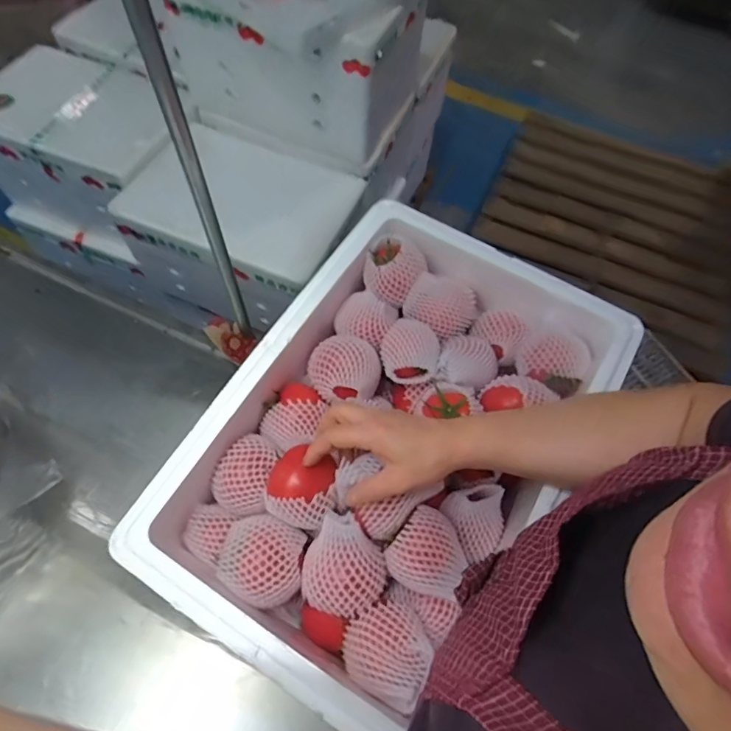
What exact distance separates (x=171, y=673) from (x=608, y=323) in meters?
0.712

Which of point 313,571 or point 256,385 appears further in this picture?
point 256,385

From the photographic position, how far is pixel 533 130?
6.989 ft

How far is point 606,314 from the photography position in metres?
0.536

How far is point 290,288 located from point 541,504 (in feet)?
2.342

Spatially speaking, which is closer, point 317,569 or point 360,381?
point 317,569

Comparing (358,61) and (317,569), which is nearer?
(317,569)

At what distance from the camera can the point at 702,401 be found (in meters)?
0.399

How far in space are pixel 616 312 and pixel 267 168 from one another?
34.97 inches

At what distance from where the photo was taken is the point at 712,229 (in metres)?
1.682

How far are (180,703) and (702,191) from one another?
2174mm

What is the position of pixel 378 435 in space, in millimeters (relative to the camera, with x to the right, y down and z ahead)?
(12, 63, 422)

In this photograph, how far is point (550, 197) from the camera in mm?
1910

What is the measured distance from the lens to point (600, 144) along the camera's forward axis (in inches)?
76.26

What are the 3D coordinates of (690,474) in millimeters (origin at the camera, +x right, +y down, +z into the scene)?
(198, 67, 285)

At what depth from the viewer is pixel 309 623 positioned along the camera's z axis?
49.2cm

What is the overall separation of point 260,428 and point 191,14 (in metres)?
0.953

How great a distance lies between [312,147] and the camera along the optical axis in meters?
1.183

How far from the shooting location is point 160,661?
0.628 meters

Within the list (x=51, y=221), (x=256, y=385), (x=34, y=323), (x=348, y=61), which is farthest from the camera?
(x=51, y=221)

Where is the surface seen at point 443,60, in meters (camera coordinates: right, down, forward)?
(0.261, -1.025, 1.563)

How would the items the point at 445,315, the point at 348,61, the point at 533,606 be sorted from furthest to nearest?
the point at 348,61
the point at 445,315
the point at 533,606

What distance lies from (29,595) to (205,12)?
1099 mm
